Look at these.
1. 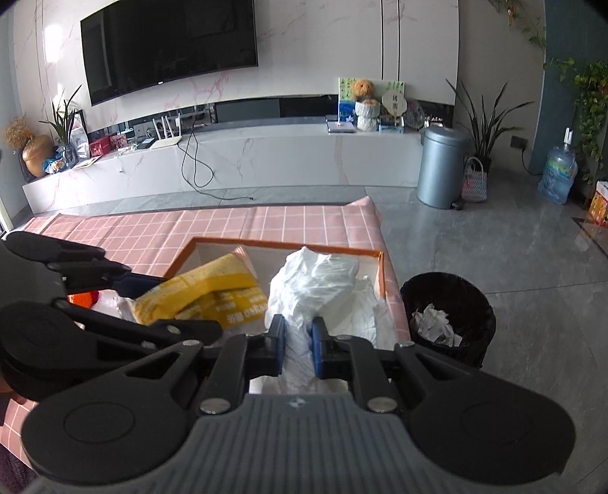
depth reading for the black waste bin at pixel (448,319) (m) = 0.65
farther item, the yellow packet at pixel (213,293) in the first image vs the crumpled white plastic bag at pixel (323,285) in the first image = yellow packet
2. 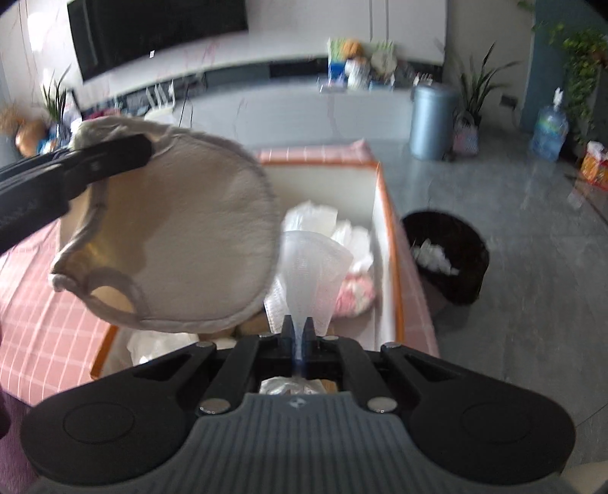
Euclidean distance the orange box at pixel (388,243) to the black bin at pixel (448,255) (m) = 0.57
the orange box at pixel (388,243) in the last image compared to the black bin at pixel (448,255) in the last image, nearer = orange box
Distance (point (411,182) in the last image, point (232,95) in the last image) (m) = 1.08
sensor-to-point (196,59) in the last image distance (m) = 1.34
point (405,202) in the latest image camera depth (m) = 1.12
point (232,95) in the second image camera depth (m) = 1.40
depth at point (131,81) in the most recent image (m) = 1.38
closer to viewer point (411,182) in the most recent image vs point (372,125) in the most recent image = point (411,182) in the most recent image
